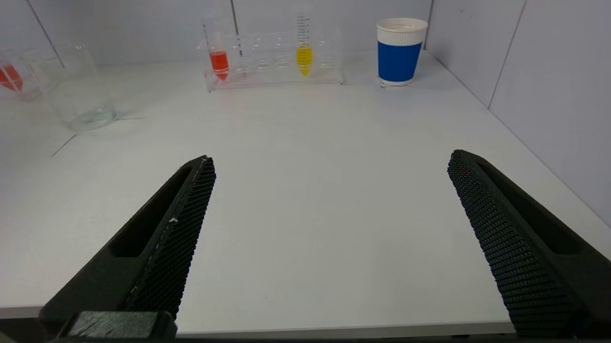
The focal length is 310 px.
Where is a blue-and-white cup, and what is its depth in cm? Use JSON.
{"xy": [402, 31], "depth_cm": 45.5}
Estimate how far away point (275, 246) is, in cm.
27.2
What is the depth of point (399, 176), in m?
0.337
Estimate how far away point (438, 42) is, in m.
0.607
